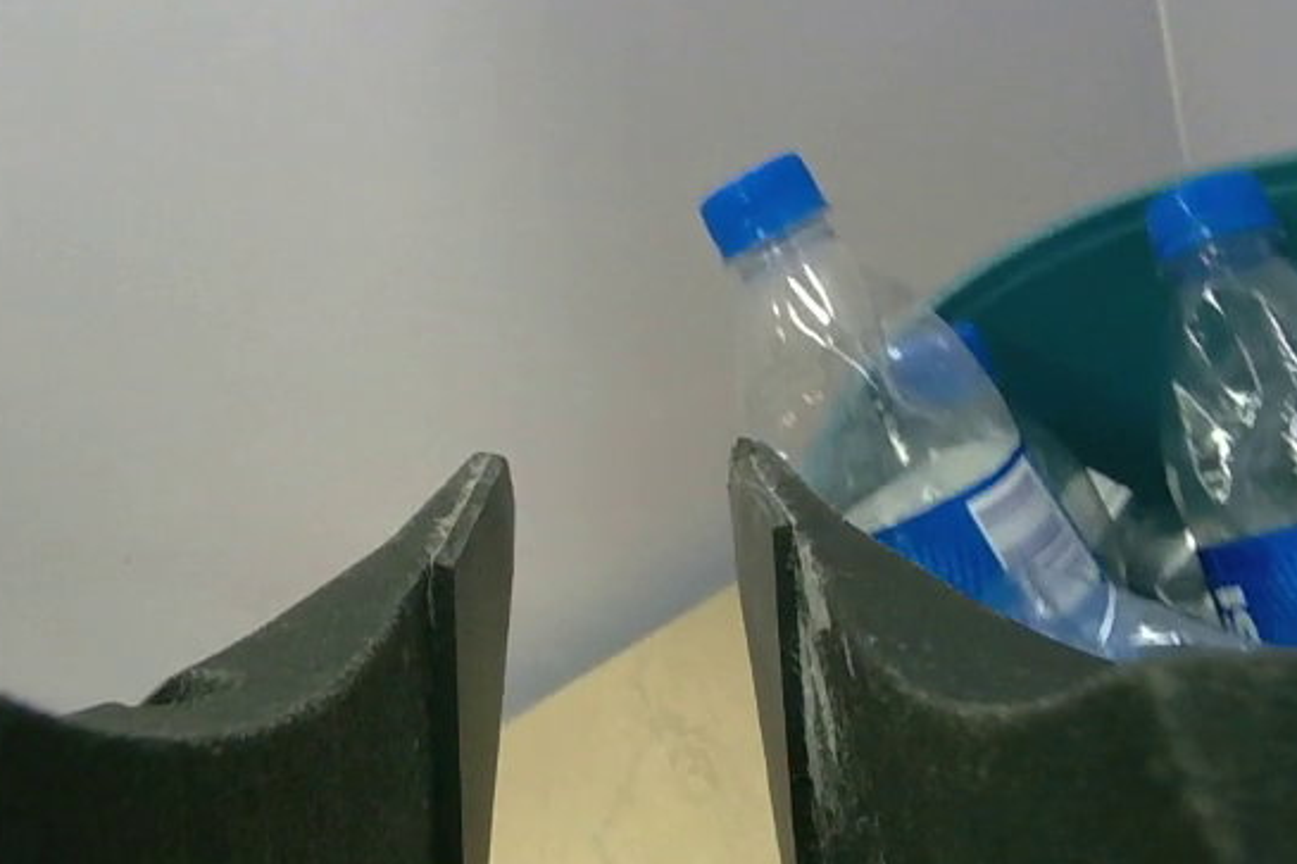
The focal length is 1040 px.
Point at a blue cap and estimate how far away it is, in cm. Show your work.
Position in the image: (765, 203)
Edges: (710, 234), (809, 178)
Size in the image = sqrt((809 - 710)^2 + (234 - 178)^2) = 114 px
True size: about 3.0 cm
Depth = focal length * true size / size in the image = 1040 * 3.0 / 114 = 27.4 cm
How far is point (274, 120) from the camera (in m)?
0.48
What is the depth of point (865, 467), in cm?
27.0
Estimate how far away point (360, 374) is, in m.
0.54
